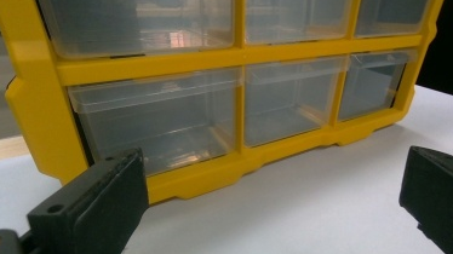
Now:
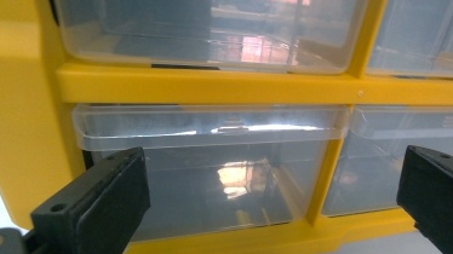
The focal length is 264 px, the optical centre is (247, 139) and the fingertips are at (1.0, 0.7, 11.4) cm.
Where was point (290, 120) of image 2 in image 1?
[206, 79]
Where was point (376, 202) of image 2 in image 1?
[281, 132]
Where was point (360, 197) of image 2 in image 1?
[269, 130]
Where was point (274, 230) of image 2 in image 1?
[215, 161]
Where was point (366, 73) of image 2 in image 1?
[246, 44]
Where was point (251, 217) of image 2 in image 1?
[197, 154]
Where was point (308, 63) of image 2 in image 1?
[213, 44]
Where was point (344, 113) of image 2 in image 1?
[239, 70]
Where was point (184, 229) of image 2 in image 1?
[153, 169]
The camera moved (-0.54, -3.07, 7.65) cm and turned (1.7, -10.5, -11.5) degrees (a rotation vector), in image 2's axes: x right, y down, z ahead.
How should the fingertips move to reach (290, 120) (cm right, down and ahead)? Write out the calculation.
Same point in image 1: (206, 79)
Lens distortion: small
Corrected for the turn = (206, 79) rotated by (-1.7, 10.5, 11.5) degrees = (266, 86)
Parallax in y = 86 - 120 = -34 px
Pixels from centre = 86 - 139 = -53 px
Depth = (focal length * move down - pixels from centre * move ahead) / parallax = (264 * (-3.07) - (-53) * 7.65) / (-34) = (-810.48 - (-405.45)) / (-34) = -405.03 / (-34) = 11.9 cm
Right of the camera = (x - centre x) * depth / focal length = (290 - 247) * 11.9 / 264 = 1.9 cm
Down from the camera = (y - centre y) * depth / focal length = (120 - 139) * 11.9 / 264 = -0.9 cm
Offset = (right, down, depth) - fingertips = (1.9, -0.9, 11.9) - (1.0, 0.7, 11.4) = (0.9, -1.6, 0.5) cm
Would the fingertips close on that exact spot? maybe
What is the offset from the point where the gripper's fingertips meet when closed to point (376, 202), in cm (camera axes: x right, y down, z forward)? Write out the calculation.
Same point in image 1: (281, 132)
Lens distortion: small
Corrected for the turn = (281, 132) rotated by (-1.7, 10.5, 11.5) degrees = (332, 152)
Parallax in y = 152 - 202 = -50 px
Pixels from centre = 152 - 139 = 13 px
Depth = (focal length * move down - pixels from centre * move ahead) / parallax = (264 * (-3.07) - 13 * 7.65) / (-50) = (-810.48 - 99.45) / (-50) = -909.93 / (-50) = 18.2 cm
Right of the camera = (x - centre x) * depth / focal length = (376 - 247) * 18.2 / 264 = 8.9 cm
Down from the camera = (y - centre y) * depth / focal length = (202 - 139) * 18.2 / 264 = 4.3 cm
Offset = (right, down, depth) - fingertips = (8.9, 4.3, 18.2) - (1.0, 0.7, 11.4) = (7.9, 3.6, 6.8) cm
Would the fingertips close on that exact spot? no
